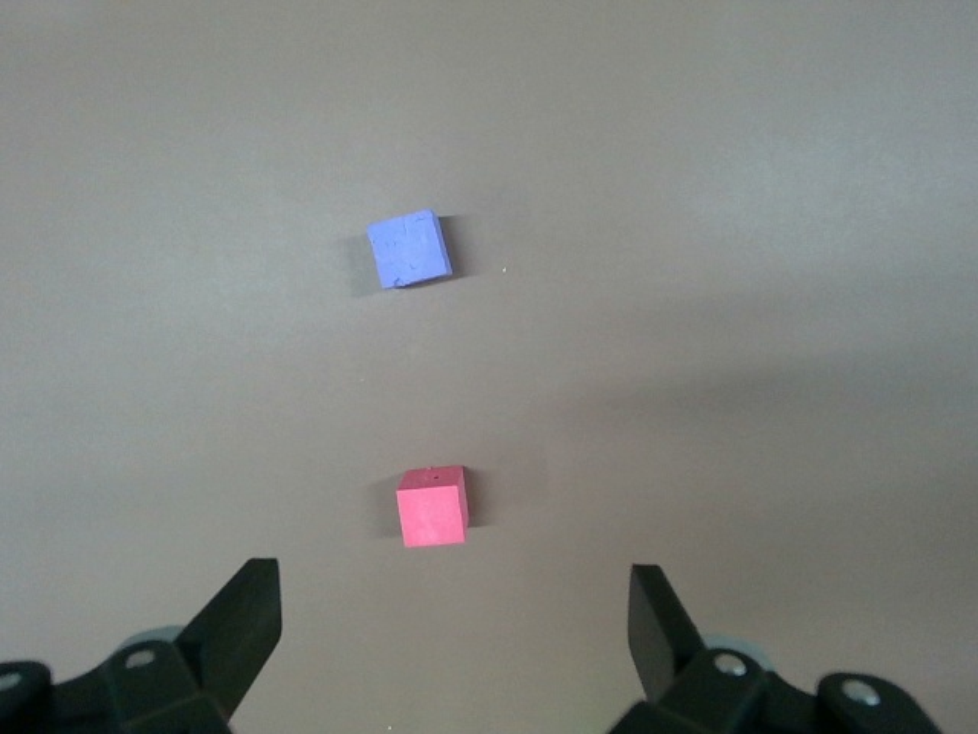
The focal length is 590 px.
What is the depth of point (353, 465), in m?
0.63
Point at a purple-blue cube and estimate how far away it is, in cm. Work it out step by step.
Pixel: (408, 243)
Edges: (374, 259), (443, 240)
Size in the image = √((443 − 374)² + (259 − 240)²) = 72 px
Physical size ≈ 6.6 cm
Distance from the camera = focal length × physical size ÷ size in the image = 590 × 6.6 ÷ 72 = 54.1 cm
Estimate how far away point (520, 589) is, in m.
0.65
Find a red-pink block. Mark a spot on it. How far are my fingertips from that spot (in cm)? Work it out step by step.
Where the fingertips would meet: at (456, 597), depth ≈ 16.4 cm
Red-pink block: at (433, 505), depth ≈ 57.5 cm
Forward = object depth − fingertip depth = 57.5 − 16.4 = 41.1 cm
Right of the fingertips ≈ -4.8 cm
Down from the fingertips ≈ 6.5 cm
Straight-line distance = √(forward² + right² + down²) = √(41.1² + (-4.8)² + 6.5²) = 41.9 cm
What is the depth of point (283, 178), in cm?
58.1
